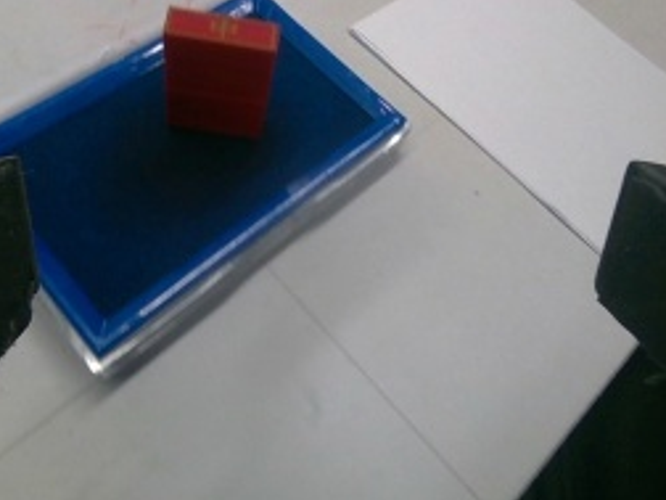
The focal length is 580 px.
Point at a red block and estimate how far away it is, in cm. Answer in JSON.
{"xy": [223, 70], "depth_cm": 16.8}
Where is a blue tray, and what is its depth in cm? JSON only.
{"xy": [114, 257], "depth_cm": 17.1}
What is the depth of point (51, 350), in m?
0.170
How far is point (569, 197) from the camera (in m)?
0.222
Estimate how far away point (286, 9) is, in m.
0.248
